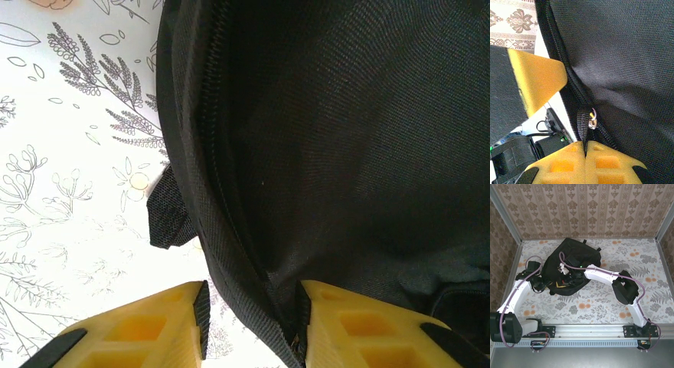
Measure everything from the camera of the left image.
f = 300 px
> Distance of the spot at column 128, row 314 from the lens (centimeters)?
7.1 cm
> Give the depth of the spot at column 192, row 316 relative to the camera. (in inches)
2.8 in
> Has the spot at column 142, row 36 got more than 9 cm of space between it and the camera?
Yes
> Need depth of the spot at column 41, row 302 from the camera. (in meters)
0.170 m
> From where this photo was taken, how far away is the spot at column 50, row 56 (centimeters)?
14.0 cm
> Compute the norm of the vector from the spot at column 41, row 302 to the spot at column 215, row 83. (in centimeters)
17.3 cm
